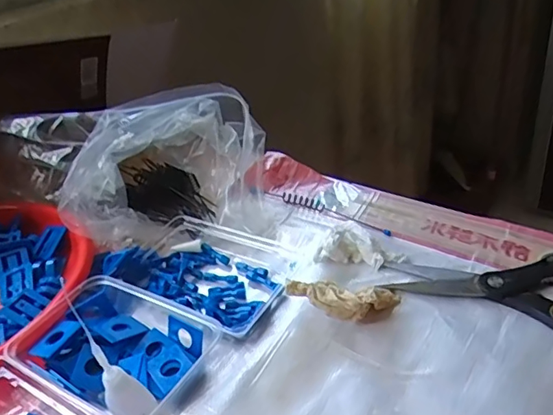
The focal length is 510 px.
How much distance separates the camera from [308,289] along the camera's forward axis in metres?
0.461

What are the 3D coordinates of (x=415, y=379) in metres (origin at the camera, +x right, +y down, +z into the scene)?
(0.111, 0.137, 0.409)

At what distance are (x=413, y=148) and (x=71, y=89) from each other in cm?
113.3

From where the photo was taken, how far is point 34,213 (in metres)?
0.631

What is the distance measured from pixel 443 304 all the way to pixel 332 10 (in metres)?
1.061

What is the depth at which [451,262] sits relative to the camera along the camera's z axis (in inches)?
20.43

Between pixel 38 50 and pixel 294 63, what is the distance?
826mm

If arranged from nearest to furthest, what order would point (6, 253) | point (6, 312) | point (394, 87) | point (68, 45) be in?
point (6, 312) → point (6, 253) → point (68, 45) → point (394, 87)

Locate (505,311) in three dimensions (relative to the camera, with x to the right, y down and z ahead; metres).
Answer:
(0.203, 0.092, 0.455)

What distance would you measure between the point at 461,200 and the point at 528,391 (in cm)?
165.9

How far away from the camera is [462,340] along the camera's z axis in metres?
0.436

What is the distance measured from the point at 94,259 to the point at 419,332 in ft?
1.144

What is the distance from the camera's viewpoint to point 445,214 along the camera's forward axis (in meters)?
0.595

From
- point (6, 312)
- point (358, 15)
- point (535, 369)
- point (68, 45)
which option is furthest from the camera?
point (358, 15)

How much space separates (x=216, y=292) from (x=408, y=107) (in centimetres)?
121.1

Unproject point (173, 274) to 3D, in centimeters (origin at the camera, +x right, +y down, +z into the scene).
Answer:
(-10.8, 7.0, 53.9)

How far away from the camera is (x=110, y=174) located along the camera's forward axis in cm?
58.6

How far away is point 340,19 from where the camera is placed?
135.3 cm

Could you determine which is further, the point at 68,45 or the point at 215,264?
the point at 68,45

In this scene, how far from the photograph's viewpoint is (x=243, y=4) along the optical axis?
1.307 metres

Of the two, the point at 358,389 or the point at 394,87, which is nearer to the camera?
the point at 358,389

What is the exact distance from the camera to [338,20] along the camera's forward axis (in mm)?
1353

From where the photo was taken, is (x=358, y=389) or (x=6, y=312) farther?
(x=6, y=312)
